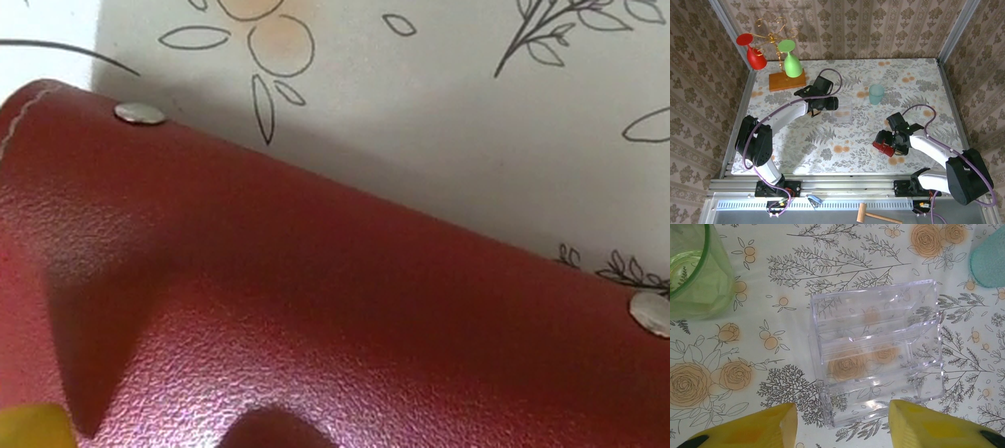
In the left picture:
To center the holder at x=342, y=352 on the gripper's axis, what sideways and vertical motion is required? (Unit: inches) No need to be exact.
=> 0 inches to the left / 1 inch up
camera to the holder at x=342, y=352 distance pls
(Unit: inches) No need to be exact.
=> About 3 inches
